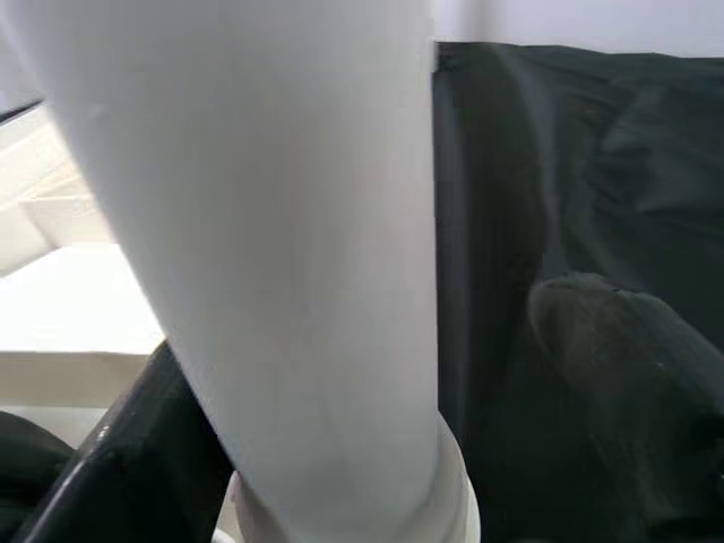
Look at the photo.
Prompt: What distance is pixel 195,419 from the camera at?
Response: about 6.2 centimetres

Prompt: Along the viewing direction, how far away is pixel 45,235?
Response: about 27.4 centimetres

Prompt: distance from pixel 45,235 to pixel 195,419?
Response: about 27.4 centimetres

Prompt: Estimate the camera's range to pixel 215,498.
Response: about 6.6 centimetres

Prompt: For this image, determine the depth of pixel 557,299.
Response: about 8.5 centimetres

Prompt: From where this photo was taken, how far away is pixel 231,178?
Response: about 4.3 centimetres

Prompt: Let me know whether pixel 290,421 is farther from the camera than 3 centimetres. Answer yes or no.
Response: yes

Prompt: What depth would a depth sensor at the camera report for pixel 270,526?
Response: about 6.9 centimetres

